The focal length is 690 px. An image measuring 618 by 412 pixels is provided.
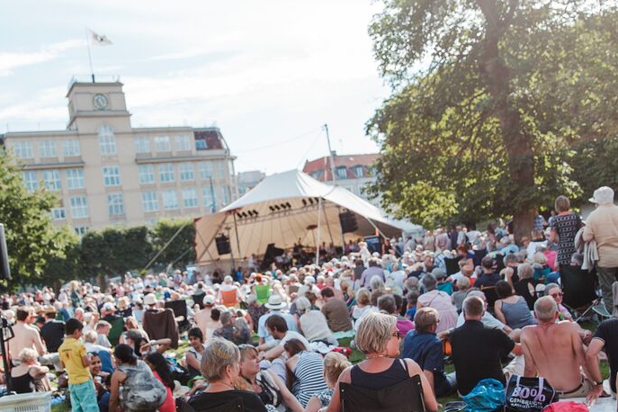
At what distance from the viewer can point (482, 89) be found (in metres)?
17.0

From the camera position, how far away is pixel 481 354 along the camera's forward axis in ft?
21.1

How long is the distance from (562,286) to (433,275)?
75.5 inches

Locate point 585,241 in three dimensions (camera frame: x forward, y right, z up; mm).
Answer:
(8709, 3425, -459)

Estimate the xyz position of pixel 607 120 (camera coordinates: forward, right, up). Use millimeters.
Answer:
(16038, 6706, 1871)

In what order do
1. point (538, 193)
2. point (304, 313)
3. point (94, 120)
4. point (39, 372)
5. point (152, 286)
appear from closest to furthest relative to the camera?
1. point (39, 372)
2. point (304, 313)
3. point (538, 193)
4. point (152, 286)
5. point (94, 120)

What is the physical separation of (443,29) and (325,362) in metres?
13.4

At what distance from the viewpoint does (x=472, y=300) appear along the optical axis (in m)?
6.64

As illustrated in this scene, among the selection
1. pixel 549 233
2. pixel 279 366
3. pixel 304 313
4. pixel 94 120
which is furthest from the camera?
pixel 94 120

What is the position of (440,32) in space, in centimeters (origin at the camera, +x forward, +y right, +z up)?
(1722, 315, 413)

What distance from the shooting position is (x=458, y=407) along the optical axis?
17.3ft

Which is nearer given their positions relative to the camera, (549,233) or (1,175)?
(549,233)

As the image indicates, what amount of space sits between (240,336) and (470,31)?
10.5 metres

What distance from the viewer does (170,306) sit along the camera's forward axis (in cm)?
1432

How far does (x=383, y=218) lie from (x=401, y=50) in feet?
28.5

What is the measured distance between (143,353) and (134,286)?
17.2 m

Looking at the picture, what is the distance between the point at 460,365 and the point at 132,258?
40.8m

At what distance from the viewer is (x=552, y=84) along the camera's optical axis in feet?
50.5

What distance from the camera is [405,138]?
60.3 ft

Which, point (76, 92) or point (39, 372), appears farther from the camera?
point (76, 92)

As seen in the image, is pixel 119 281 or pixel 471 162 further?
pixel 119 281

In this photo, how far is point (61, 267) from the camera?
40.9m

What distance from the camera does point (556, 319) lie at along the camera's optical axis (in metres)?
6.28
